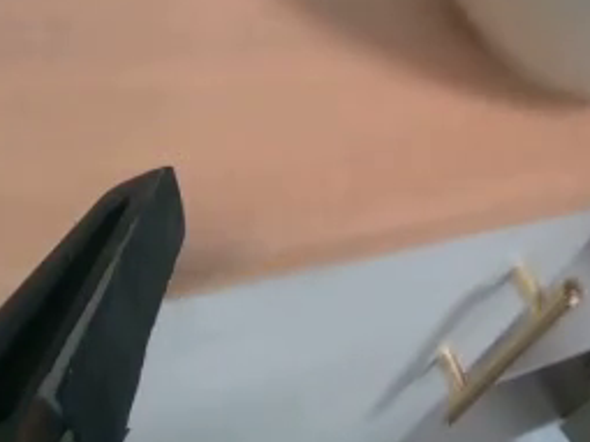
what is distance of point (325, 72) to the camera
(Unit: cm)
Point (325, 72) sits about 22.0 centimetres away.
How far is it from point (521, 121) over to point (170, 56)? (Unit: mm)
Estimated: 107 millimetres.
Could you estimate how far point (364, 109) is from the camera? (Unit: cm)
Maybe 21.4 centimetres.
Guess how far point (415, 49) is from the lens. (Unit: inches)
9.5 inches or so.
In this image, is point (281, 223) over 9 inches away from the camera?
nope
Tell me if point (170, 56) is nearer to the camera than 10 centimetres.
nope
